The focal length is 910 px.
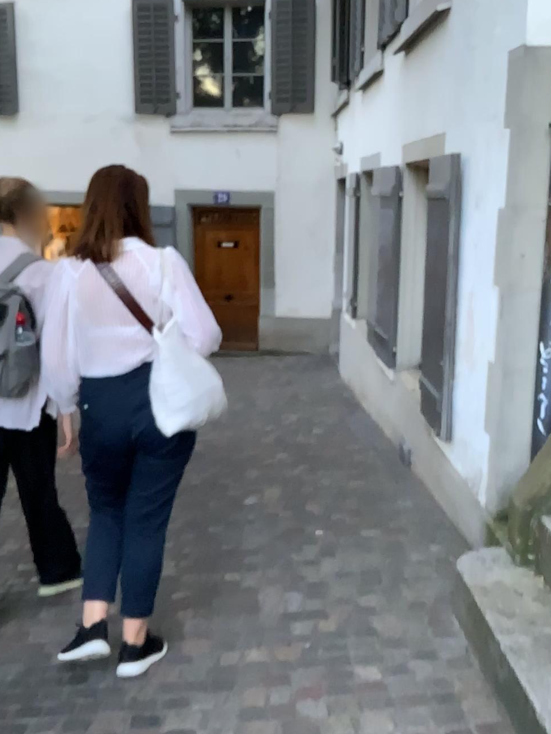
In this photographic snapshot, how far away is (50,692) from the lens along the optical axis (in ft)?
9.70

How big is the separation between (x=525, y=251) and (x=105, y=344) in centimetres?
190

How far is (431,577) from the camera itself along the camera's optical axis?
3.81 metres

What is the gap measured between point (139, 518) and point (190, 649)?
555 mm

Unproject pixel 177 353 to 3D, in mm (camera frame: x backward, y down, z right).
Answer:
(-2770, -42, -297)

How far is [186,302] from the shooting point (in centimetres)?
284

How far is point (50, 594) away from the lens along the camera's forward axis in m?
3.79

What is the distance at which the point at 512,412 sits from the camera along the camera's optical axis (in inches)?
152

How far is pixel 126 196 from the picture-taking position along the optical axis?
9.14 ft

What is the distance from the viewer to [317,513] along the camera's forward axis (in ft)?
15.7

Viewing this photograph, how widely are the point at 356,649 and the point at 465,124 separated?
2457 millimetres

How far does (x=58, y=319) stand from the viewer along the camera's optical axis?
306 cm

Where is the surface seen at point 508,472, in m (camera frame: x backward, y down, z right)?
(-3.88, 0.45, 0.99)

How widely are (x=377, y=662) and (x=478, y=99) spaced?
2.45m

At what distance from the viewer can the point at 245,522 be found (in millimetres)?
4721

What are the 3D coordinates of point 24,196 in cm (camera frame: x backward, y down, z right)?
(-335, -63, -92)
